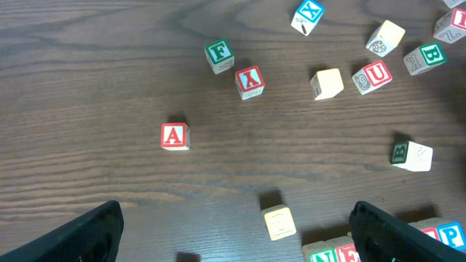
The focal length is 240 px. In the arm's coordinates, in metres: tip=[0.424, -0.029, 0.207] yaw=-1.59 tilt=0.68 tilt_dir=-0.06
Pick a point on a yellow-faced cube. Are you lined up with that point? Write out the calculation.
Yellow-faced cube: pixel (277, 214)
Going straight down, the gripper lands at: (228, 194)
Gap right in the picture ≈ 0.057 m
Gap up in the picture ≈ -0.021 m
Picture right, in the arm's axes = (cos(yaw), sin(yaw)) = (cos(-1.59), sin(-1.59)) = (-0.019, -1.000)
Picture up, in the arm's axes = (-sin(yaw), cos(yaw)) = (1.000, -0.019)
Move = gap right × picture right + gap up × picture up = 0.057 × (-0.019, -1.000) + (-0.021) × (1.000, -0.019) = (-0.022, -0.057) m
Target = tip + move = (0.424, -0.029) + (-0.022, -0.057) = (0.402, -0.086) m
Distance to move = √((-0.022)² + (-0.057)²) = 0.061 m
Lined up (within 0.02 m)? 0.061 ≥ 0.02, so no
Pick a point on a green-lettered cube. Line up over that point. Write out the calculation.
Green-lettered cube: pixel (219, 52)
Going straight down, the gripper lands at: (228, 194)
Gap right in the picture ≈ -0.015 m
Gap up in the picture ≈ 0.183 m
Picture right, in the arm's axes = (cos(yaw), sin(yaw)) = (cos(-1.59), sin(-1.59)) = (-0.019, -1.000)
Picture up, in the arm's axes = (-sin(yaw), cos(yaw)) = (1.000, -0.019)
Move = gap right × picture right + gap up × picture up = -0.015 × (-0.019, -1.000) + 0.183 × (1.000, -0.019) = (0.183, 0.012) m
Target = tip + move = (0.424, -0.029) + (0.183, 0.012) = (0.607, -0.017) m
Distance to move = √(0.183² + 0.012²) = 0.183 m
Lined up before the move (within 0.02 m)? 0.183 ≥ 0.02, so no
